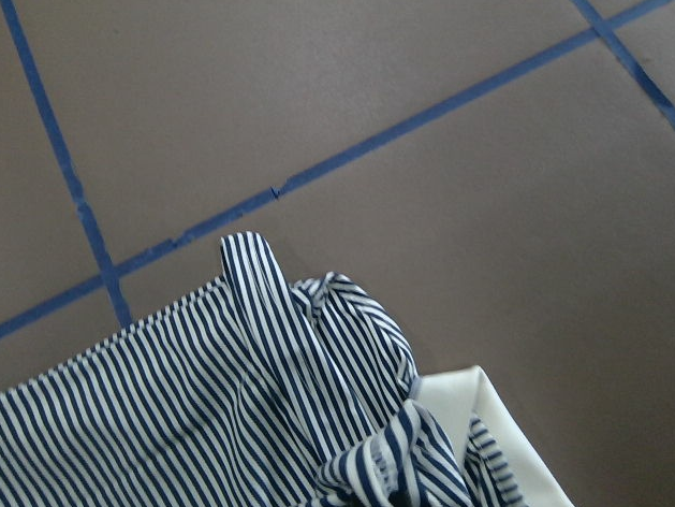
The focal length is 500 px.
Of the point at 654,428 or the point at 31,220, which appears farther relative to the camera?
the point at 31,220

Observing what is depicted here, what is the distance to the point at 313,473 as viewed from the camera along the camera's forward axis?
28.5cm

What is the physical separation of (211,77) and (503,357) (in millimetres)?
284

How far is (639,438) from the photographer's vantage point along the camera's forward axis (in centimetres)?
28.6

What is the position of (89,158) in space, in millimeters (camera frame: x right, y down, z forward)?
(-179, -69, 358)

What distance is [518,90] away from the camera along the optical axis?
0.35 metres

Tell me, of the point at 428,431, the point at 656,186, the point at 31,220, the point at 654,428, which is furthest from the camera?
the point at 31,220

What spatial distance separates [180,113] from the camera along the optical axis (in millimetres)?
363

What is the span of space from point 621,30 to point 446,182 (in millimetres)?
177

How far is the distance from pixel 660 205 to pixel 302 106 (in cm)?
25.1

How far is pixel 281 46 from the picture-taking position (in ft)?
1.23

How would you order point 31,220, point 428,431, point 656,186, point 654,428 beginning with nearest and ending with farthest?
point 428,431
point 654,428
point 656,186
point 31,220

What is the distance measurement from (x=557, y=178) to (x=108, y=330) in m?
0.31

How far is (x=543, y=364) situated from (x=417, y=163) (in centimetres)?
15.3

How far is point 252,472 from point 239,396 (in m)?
0.04

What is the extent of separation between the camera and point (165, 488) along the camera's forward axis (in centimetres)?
29.3

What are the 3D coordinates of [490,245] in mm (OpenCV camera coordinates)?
(100, -5, 324)

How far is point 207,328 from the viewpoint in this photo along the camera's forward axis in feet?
1.01

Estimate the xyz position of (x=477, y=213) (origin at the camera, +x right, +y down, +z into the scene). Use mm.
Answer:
(93, -27, 330)

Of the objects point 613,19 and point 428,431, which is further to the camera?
point 613,19

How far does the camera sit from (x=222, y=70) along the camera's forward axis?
0.37m

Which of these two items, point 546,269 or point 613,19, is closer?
point 546,269

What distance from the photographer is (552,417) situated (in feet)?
0.96
